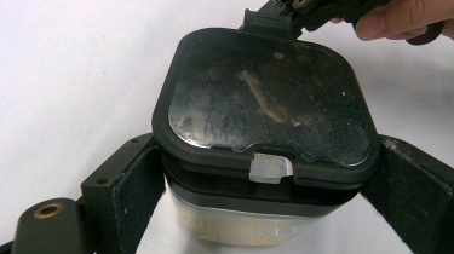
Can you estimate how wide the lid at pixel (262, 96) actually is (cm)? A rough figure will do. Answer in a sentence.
The span of the lid at pixel (262, 96) from edge to edge is 7 centimetres.
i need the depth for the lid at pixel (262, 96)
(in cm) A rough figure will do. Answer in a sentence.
The camera is separated from the lid at pixel (262, 96) by 9 centimetres.
